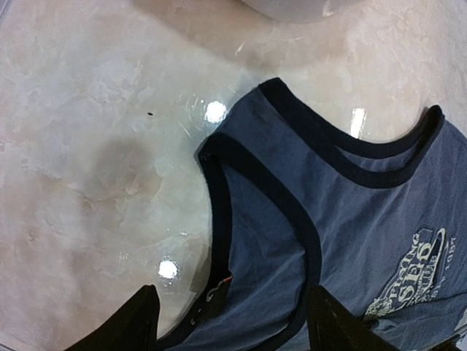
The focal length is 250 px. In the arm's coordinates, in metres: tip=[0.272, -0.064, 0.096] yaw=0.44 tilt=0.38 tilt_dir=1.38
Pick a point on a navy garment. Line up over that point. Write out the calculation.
Navy garment: at (317, 205)
Where the gripper would land: (203, 225)
Offset right in the image ≈ 0.095 m
Offset up in the image ≈ 0.011 m
Image right, in the arm's axes = (cos(yaw), sin(yaw)) = (cos(0.44), sin(0.44)) = (0.905, 0.426)
Image up, in the arm's axes = (-sin(yaw), cos(yaw)) = (-0.426, 0.905)
Move = offset right × image right + offset up × image up = 0.095 × (0.905, 0.426) + 0.011 × (-0.426, 0.905) = (0.081, 0.050) m
Goal = tip + move = (0.272, -0.064) + (0.081, 0.050) = (0.353, -0.014) m
Length of the move = √(0.081² + 0.050²) = 0.095 m
Lined up before moving (within 0.02 m)? 0.095 ≥ 0.02, so no
